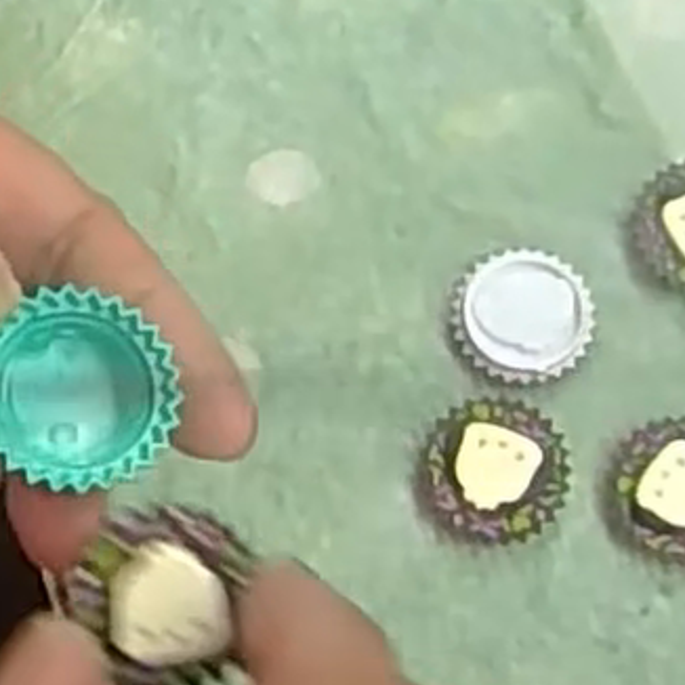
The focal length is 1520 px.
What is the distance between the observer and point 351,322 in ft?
1.016

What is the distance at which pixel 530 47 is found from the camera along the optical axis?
0.327 meters

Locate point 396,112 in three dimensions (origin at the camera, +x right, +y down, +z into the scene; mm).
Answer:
(11, -49, 323)

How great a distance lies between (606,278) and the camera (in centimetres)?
31.1

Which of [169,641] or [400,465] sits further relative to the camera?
[400,465]

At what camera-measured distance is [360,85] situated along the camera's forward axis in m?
0.324

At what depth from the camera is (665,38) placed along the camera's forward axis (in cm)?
32.8

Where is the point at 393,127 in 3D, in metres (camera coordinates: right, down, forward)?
(0.011, -0.046, 0.322)

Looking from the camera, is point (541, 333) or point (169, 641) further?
point (541, 333)

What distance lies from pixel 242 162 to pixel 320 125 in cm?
1.9

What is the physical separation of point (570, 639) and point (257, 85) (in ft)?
0.434

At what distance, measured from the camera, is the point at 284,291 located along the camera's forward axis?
31.1cm

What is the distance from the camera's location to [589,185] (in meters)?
0.318

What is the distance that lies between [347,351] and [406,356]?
12 millimetres

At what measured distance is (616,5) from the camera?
32.9cm

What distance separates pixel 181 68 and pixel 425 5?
0.055 meters

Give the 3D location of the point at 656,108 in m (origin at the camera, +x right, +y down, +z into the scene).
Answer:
(0.066, -0.049, 0.323)

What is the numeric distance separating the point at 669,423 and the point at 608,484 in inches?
0.67

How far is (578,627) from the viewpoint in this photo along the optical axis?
0.956 feet

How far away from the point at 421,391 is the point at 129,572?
101 mm

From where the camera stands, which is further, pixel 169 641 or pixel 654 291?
pixel 654 291
